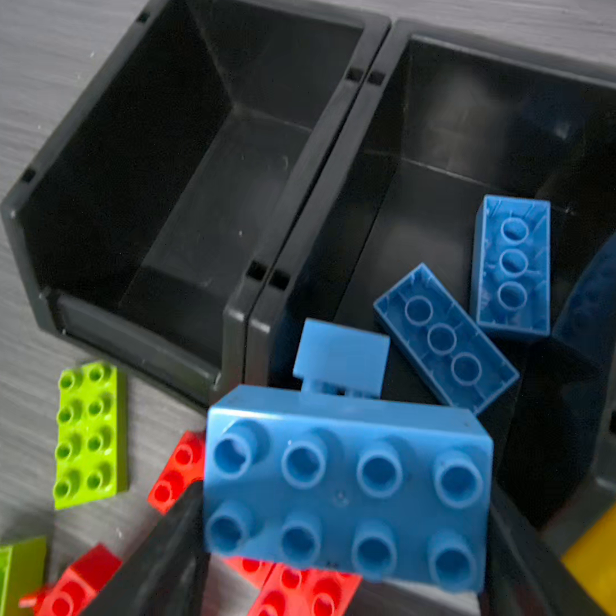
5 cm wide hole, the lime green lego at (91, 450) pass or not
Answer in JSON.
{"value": true}
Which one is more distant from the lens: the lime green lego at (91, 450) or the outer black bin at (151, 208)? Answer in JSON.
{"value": "outer black bin"}
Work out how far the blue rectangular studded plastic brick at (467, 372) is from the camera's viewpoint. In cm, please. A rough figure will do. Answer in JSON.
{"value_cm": 17}
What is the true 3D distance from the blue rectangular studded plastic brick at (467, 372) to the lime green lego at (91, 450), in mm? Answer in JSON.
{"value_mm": 184}
